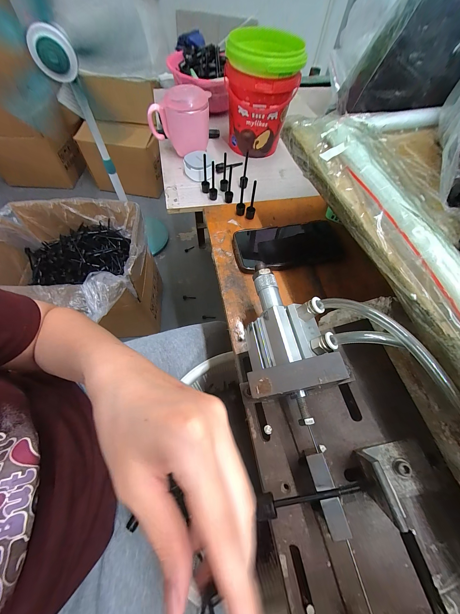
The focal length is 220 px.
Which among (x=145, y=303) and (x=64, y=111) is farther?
(x=64, y=111)

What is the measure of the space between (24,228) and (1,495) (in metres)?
0.935

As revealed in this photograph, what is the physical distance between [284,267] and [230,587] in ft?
1.006

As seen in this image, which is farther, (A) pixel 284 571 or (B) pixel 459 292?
(A) pixel 284 571

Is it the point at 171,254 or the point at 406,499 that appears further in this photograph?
the point at 171,254

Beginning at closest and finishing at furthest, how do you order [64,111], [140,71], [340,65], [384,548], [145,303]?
1. [384,548]
2. [340,65]
3. [145,303]
4. [140,71]
5. [64,111]

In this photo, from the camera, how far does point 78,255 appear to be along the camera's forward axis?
753 millimetres

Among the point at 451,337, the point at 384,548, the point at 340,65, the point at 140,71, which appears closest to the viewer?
the point at 451,337

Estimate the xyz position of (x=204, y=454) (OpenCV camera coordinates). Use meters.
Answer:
(-0.012, 0.069, 0.104)

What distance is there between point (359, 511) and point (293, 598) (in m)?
0.079

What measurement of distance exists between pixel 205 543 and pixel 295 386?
9.7 centimetres

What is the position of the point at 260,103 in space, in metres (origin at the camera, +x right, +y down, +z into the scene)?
(0.052, -0.351, 0.382)

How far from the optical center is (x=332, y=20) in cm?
111.0

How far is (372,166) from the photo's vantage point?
20.9 centimetres

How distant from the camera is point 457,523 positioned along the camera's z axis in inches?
6.24

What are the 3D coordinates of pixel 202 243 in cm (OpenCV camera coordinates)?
(-15.7, -35.5, 124.6)

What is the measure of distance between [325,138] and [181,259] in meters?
1.059

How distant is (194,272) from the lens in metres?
1.165

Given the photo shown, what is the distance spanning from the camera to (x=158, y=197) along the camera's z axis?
1.410 metres

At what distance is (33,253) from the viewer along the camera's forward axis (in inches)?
31.18

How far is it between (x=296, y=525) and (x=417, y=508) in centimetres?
9.1

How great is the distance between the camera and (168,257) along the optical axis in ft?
4.061

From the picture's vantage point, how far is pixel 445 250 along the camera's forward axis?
15.3 centimetres
